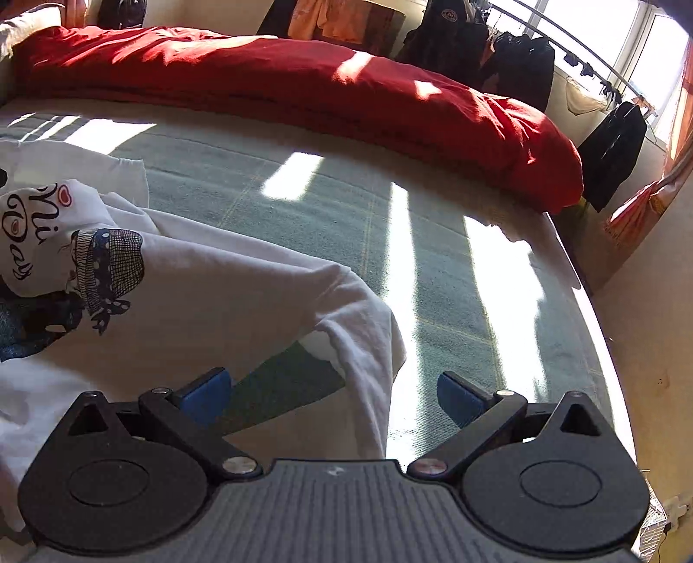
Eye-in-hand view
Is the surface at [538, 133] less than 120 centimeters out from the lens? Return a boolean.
true
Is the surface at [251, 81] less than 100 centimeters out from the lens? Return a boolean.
true
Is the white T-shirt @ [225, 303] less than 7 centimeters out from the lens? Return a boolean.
false
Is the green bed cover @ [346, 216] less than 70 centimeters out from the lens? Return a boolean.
true
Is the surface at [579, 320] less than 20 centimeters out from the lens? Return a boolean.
false
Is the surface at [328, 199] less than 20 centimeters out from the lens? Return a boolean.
false
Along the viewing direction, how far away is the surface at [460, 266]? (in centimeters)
roughly 39.4 centimeters
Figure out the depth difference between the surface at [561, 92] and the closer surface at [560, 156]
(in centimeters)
roughly 91.1 centimeters
